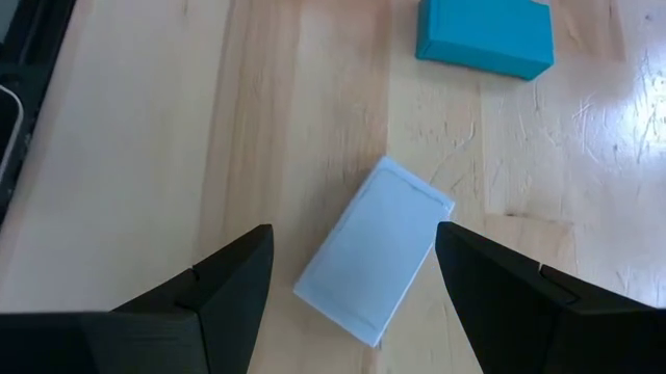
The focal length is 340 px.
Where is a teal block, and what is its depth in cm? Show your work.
Location: (489, 35)
Edges: (417, 39), (552, 39)
Size in pixels = 552 - 417 = 135 px
True size ≈ 6.4 cm
Distance from the camera = focal length × true size / size in pixels = 340 × 6.4 / 135 = 16.1 cm
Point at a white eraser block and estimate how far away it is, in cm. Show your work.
Location: (359, 273)
Edges: (333, 319), (423, 182)
Size in pixels = √((423 - 333)² + (319 - 182)²) = 164 px
True size ≈ 6.1 cm
Distance from the camera = focal length × true size / size in pixels = 340 × 6.1 / 164 = 12.6 cm
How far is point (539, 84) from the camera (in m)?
0.172
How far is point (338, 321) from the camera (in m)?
0.116
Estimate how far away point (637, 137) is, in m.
0.172
